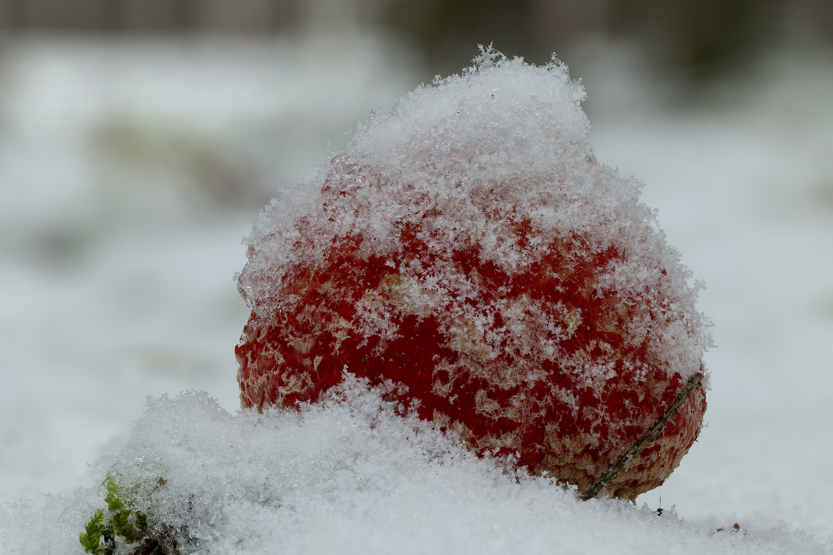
### The small twig near (x=644, y=439), length end to end?
around 19 mm

